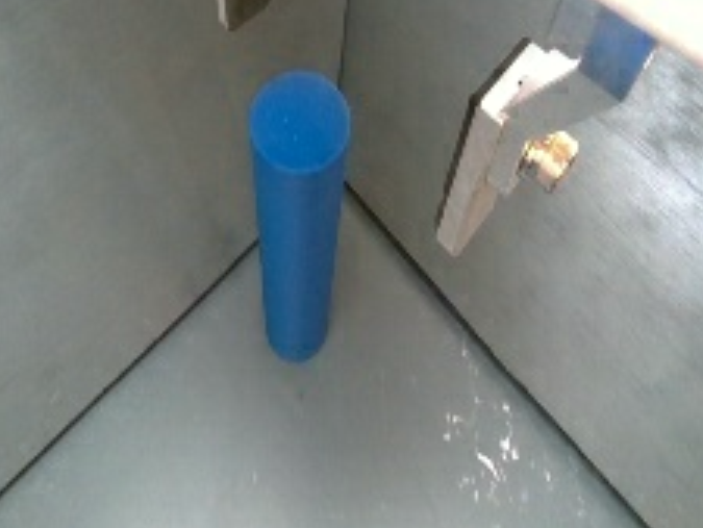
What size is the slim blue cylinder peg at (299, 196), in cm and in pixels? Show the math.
Physical span ≈ 14.8 cm
Opposite edges: (299, 73), (299, 360)
Apparent span = 360 - 73 = 287 px
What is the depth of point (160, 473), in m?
0.276
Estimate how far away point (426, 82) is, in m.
0.325
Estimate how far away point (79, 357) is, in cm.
27.9
